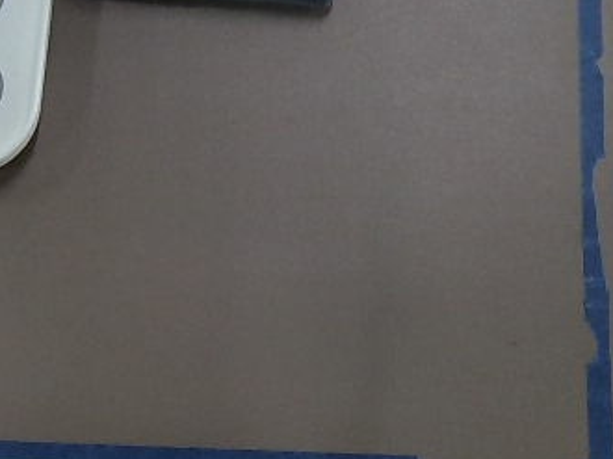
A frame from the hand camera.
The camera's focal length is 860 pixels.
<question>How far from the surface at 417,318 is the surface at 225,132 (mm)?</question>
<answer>Roughly 117 mm in a straight line.</answer>
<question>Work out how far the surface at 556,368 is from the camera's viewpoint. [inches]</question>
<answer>I'd estimate 14.4 in.</answer>
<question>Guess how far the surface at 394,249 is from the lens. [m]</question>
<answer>0.375 m or so.</answer>
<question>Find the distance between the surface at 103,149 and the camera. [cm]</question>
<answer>Around 38.2 cm.</answer>
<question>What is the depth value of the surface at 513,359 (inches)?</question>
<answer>Estimated at 14.4 in.</answer>
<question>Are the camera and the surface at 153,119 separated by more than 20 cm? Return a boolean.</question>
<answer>true</answer>
